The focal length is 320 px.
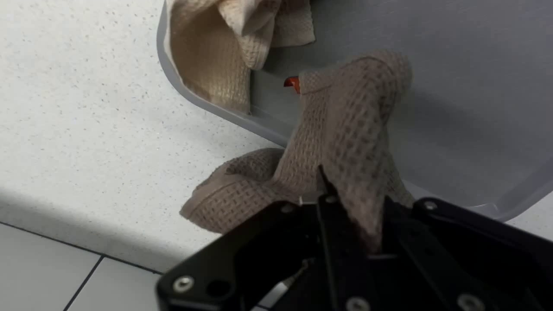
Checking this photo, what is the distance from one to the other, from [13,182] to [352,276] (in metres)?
0.517

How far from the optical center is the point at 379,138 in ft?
0.411

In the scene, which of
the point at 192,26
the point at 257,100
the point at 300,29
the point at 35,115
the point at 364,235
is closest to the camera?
the point at 364,235

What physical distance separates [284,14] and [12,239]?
51.1 centimetres

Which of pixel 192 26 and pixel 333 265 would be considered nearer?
pixel 333 265

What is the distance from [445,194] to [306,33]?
238 millimetres

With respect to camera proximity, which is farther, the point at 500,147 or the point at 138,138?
the point at 138,138

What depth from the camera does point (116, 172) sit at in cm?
39.9

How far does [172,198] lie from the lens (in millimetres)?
414

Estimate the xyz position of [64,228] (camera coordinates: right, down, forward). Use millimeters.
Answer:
(-322, 114, 472)

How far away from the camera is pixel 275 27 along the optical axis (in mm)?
273

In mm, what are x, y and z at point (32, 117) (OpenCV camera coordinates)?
(-286, -40, 366)

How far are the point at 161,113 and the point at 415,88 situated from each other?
261 millimetres

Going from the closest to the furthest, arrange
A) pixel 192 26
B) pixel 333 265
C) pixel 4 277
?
pixel 333 265, pixel 192 26, pixel 4 277

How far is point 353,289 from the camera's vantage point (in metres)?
0.074

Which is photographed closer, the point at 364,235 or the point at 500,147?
the point at 364,235

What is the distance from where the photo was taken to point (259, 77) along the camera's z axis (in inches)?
11.91

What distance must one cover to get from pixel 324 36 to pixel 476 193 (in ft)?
0.801

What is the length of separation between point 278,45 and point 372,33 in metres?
0.082

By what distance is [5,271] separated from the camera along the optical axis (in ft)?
1.416

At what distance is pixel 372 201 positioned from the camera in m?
0.117

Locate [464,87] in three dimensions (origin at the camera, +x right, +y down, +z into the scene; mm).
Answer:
(170, -59, 289)

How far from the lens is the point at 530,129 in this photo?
0.304 meters
